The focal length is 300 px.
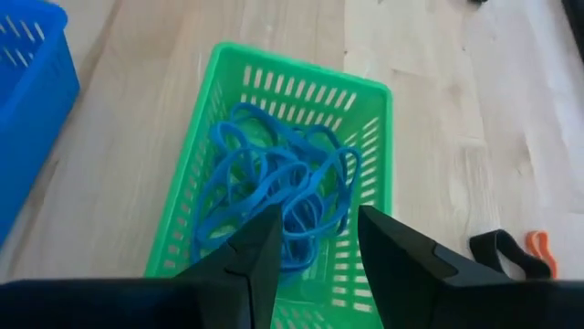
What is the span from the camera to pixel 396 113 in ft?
0.844

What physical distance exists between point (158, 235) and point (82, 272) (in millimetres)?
76

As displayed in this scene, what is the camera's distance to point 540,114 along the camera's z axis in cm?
30.1

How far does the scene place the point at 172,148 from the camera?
20.2 centimetres

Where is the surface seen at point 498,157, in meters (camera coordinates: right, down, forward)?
(0.187, -0.007, 0.268)

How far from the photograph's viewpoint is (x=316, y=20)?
0.897 ft

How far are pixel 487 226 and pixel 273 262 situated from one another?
22.6 cm

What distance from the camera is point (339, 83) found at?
18.7 centimetres

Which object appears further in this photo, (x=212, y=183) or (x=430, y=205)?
(x=430, y=205)

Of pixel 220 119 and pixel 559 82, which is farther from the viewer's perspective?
pixel 559 82

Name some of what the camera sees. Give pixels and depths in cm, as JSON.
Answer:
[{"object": "green basket", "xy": [301, 78], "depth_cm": 18.6}]

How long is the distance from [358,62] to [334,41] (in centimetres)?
2.9

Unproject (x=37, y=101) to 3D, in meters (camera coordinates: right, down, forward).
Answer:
(-0.130, -0.032, 0.150)

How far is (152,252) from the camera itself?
126mm

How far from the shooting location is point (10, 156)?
0.141 metres

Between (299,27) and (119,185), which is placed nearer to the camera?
(119,185)

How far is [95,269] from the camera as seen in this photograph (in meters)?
0.167

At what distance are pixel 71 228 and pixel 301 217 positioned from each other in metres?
0.134
